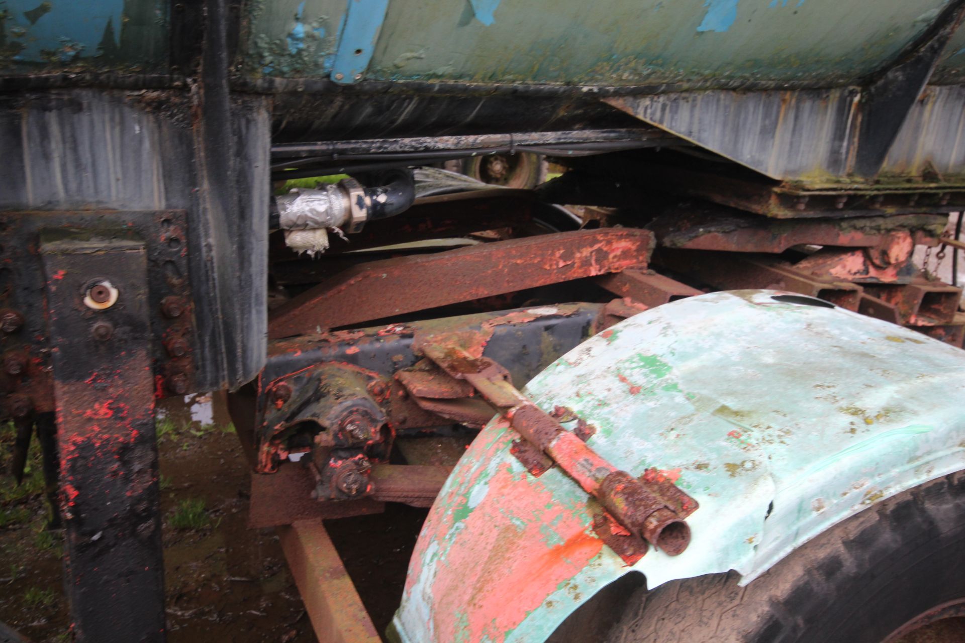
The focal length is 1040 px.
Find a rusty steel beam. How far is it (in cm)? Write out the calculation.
Location: (459, 278)
Edges: (271, 318), (651, 237)
Size in pixels = sqrt((651 - 271)**2 + (318 - 237)**2) = 389 px
True size ~ 75.0 cm
Depth = focal length * true size / size in pixels = 1040 * 75.0 / 389 = 200.5 cm
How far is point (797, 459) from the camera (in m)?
1.466
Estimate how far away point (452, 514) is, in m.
1.612
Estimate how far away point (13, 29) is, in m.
1.373
